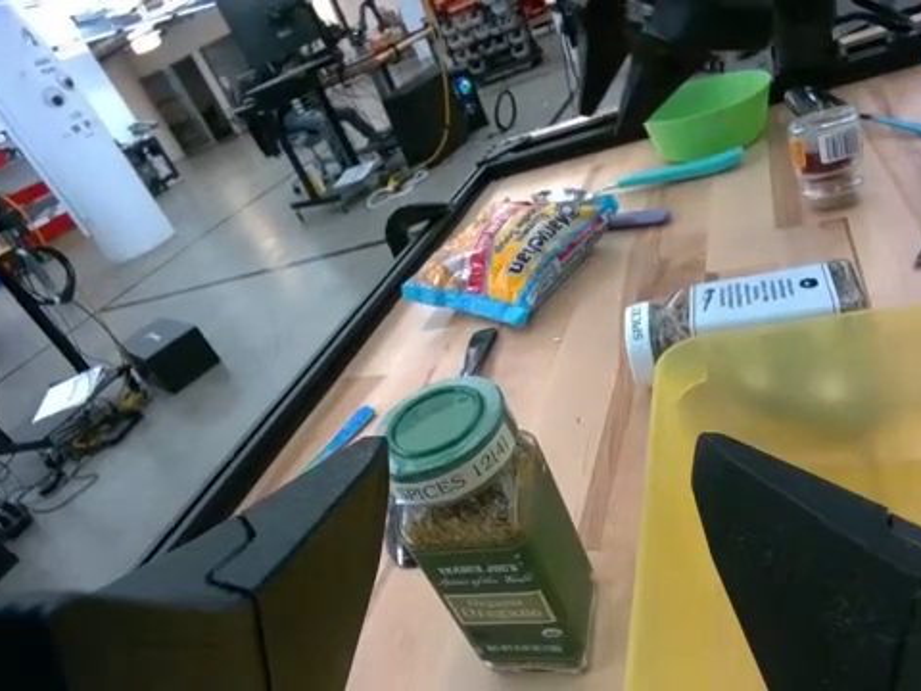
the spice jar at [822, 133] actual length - 6.4 cm
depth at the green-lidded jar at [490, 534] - 19.3 cm
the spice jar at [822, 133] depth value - 39.3 cm
